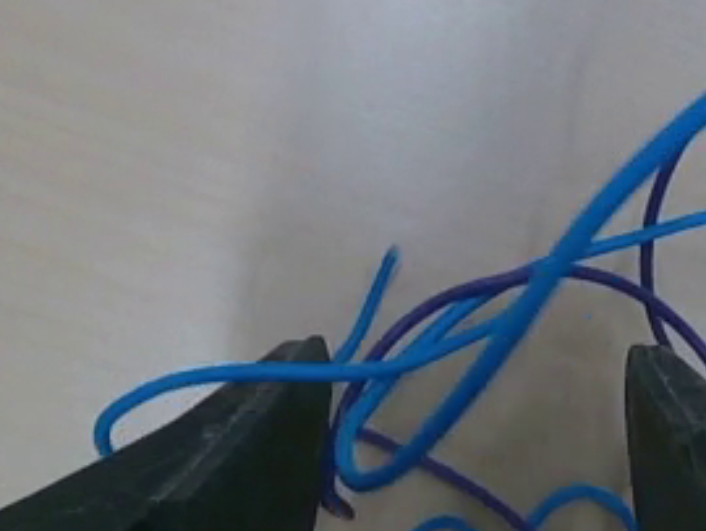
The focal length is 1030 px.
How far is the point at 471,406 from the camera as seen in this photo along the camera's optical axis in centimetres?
16.6

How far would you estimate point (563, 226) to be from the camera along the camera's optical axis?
0.165m

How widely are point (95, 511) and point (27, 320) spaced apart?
89mm

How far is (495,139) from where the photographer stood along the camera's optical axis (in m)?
0.166

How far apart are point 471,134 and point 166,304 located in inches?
2.22

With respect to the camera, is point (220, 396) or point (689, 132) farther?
point (689, 132)

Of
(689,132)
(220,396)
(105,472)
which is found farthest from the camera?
(689,132)

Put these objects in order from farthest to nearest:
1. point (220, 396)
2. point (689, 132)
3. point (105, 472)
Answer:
1. point (689, 132)
2. point (220, 396)
3. point (105, 472)

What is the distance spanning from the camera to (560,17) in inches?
6.48

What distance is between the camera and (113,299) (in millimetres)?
172

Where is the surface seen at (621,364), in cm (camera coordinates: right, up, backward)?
(4.4, -1.6, -16.4)

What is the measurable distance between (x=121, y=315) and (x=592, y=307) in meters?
0.076

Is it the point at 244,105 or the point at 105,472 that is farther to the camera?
the point at 244,105

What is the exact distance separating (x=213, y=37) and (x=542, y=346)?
0.240 feet

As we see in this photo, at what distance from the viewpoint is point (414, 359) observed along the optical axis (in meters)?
0.162

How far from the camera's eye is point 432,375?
16.6 cm

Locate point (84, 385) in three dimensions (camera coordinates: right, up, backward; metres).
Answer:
(-0.042, -0.019, -0.172)

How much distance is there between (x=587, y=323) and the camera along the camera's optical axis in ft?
0.541

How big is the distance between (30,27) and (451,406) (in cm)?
9.1

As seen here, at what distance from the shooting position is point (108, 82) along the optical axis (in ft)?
0.562

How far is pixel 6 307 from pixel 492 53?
0.088m

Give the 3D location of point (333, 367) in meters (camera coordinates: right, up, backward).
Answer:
(-0.002, -0.015, -0.149)
